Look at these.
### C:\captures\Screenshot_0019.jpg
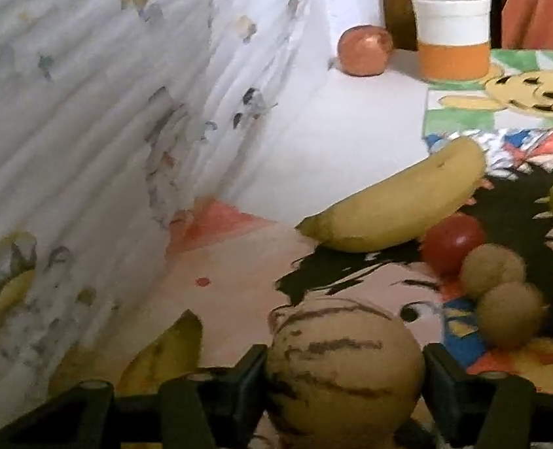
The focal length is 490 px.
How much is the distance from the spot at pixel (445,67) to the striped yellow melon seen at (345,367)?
about 0.426 meters
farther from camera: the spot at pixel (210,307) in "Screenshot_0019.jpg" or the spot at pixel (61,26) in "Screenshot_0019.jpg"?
the spot at pixel (210,307) in "Screenshot_0019.jpg"
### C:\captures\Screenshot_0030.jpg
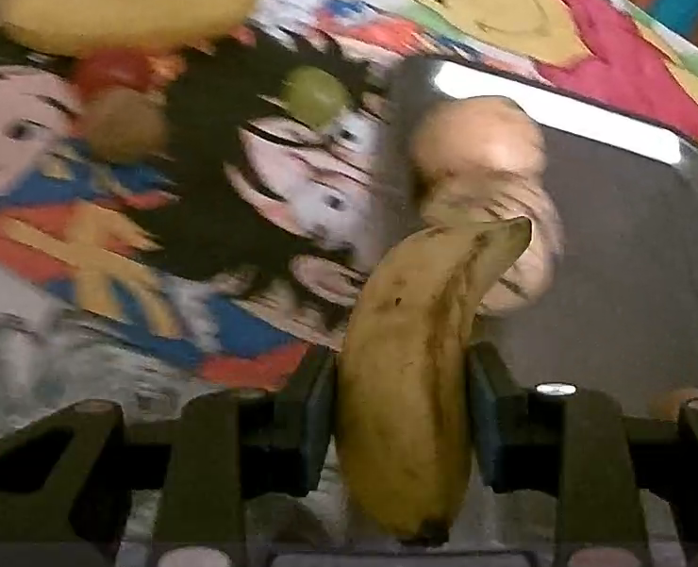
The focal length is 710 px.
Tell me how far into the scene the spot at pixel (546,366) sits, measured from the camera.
about 0.255 meters
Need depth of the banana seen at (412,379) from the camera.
about 0.129 meters
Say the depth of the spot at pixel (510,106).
about 0.268 meters
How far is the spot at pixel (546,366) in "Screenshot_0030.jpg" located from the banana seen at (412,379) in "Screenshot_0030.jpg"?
about 0.141 meters
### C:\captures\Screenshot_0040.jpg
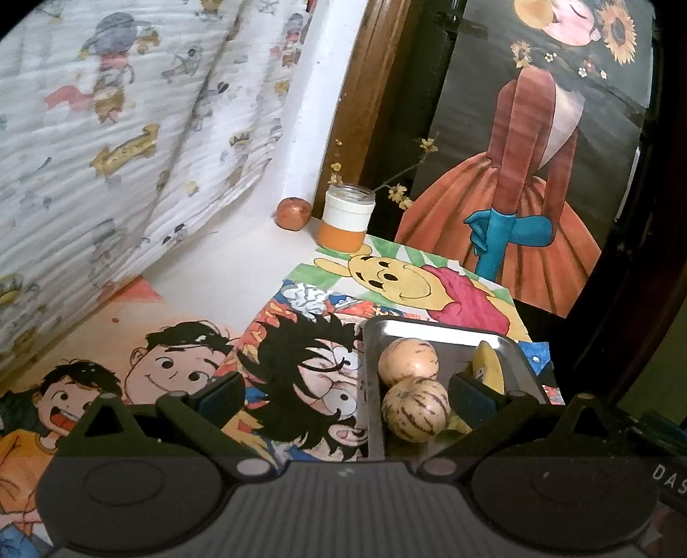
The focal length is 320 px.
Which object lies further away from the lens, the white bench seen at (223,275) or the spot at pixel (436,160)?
the spot at pixel (436,160)
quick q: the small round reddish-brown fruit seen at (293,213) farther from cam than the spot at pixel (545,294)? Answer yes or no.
no
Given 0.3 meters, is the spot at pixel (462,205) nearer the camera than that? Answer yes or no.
no
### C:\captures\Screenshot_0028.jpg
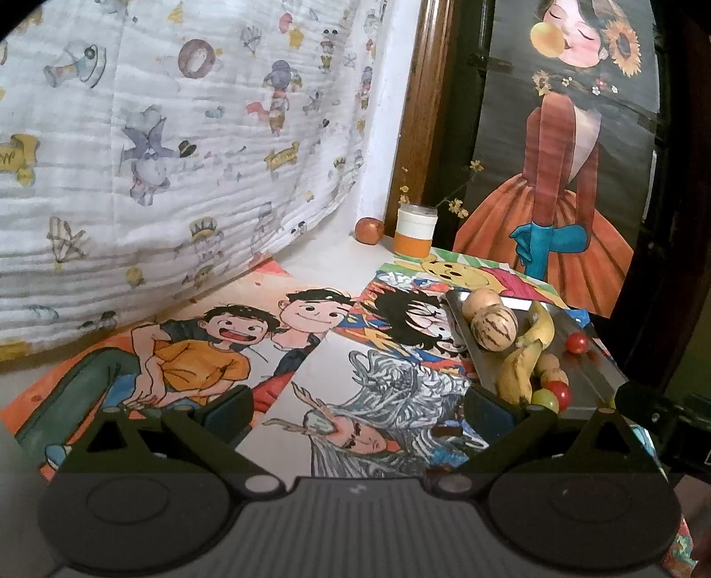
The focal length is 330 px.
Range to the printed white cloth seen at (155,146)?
about 0.183 meters
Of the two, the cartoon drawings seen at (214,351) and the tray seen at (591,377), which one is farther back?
the tray
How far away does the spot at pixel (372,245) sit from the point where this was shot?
about 0.714 meters
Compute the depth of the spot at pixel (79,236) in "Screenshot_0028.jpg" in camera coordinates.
about 0.148 meters
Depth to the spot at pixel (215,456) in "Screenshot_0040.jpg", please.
about 0.061 meters
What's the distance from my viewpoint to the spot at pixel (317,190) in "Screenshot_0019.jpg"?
about 0.318 meters
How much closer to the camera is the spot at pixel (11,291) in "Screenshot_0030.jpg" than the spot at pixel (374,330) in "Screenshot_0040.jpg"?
0.156 meters
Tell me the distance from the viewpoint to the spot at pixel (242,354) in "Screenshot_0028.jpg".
about 0.256 meters
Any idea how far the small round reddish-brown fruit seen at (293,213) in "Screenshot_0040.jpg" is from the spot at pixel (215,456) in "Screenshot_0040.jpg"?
about 0.519 meters
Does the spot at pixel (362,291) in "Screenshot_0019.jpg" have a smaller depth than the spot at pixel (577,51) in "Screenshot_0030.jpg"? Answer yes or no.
yes
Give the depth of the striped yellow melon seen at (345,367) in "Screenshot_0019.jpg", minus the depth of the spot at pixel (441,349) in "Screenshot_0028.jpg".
-0.206 meters
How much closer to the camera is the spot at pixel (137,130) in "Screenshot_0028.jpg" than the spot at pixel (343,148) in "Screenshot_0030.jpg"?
0.134 meters
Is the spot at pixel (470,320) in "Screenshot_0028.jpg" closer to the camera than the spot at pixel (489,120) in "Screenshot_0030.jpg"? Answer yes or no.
no
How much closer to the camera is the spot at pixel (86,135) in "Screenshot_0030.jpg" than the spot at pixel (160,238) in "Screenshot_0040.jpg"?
0.048 meters
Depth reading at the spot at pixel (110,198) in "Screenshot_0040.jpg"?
about 0.188 meters
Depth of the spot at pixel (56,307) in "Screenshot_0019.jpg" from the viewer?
about 0.140 meters
